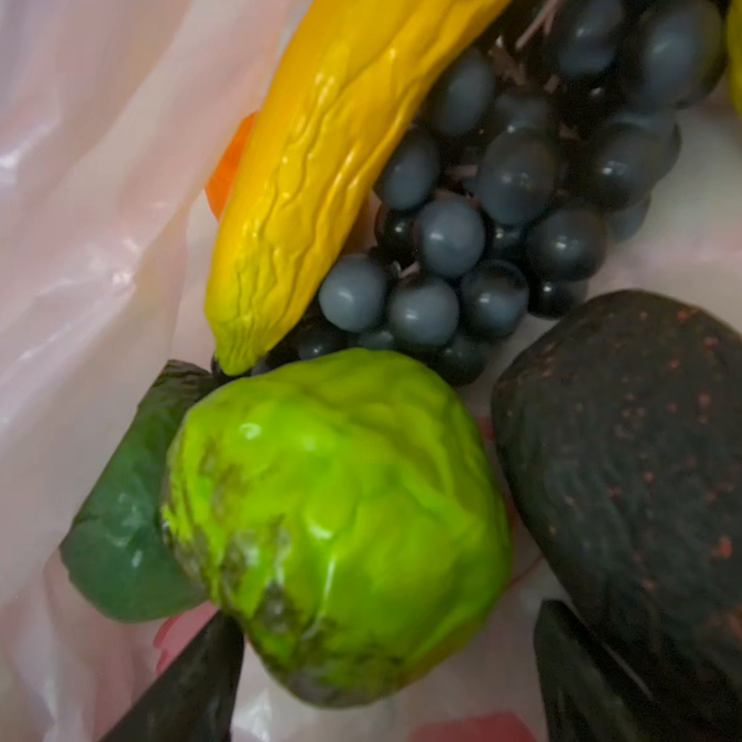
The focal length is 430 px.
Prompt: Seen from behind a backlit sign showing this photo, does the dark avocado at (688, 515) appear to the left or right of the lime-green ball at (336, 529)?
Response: left

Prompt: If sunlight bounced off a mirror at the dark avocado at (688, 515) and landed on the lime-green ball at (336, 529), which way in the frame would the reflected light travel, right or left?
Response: left

